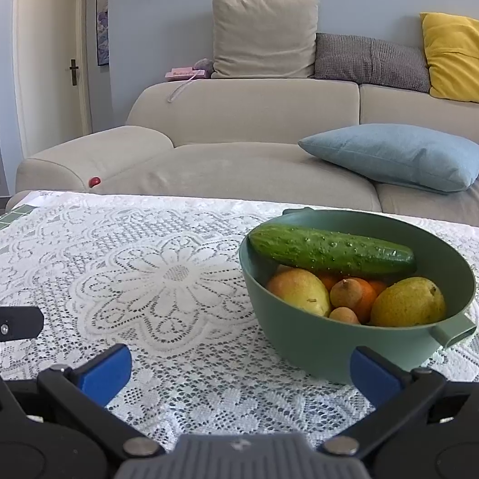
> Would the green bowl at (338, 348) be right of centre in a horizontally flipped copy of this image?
no
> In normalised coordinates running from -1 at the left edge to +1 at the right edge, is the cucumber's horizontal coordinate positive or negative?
positive
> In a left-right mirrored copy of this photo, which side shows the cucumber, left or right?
left
